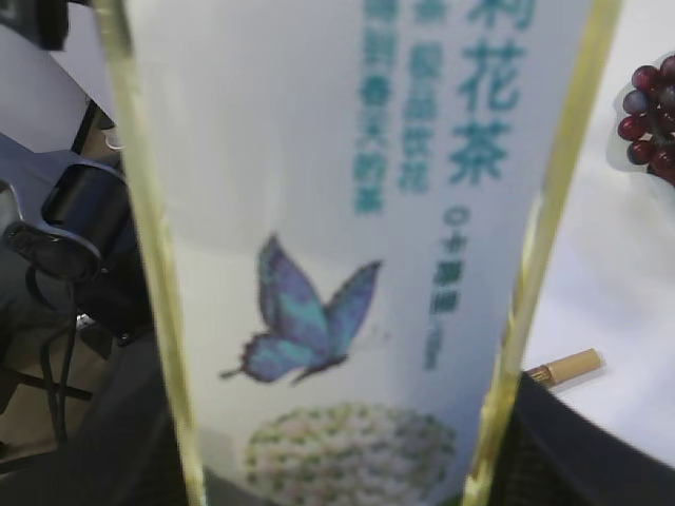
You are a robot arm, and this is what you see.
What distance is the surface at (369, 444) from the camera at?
Roughly 69 mm.
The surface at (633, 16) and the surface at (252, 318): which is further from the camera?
The surface at (633, 16), by depth.
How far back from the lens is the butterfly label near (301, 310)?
It's 58 mm away.
